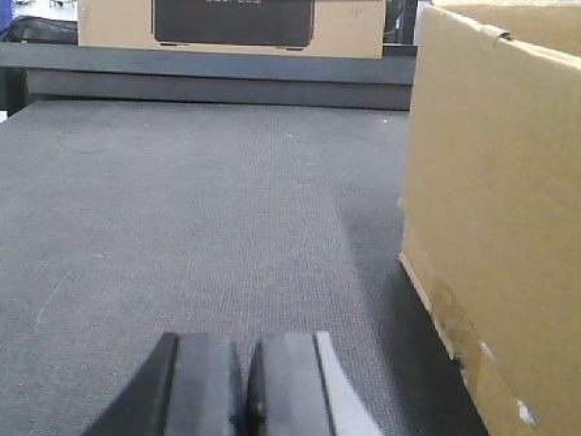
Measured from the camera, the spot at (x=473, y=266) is thirty-five centimetres away.
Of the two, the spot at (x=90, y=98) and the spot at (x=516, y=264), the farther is the spot at (x=90, y=98).
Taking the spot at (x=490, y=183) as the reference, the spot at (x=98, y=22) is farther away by seventy-two centimetres.
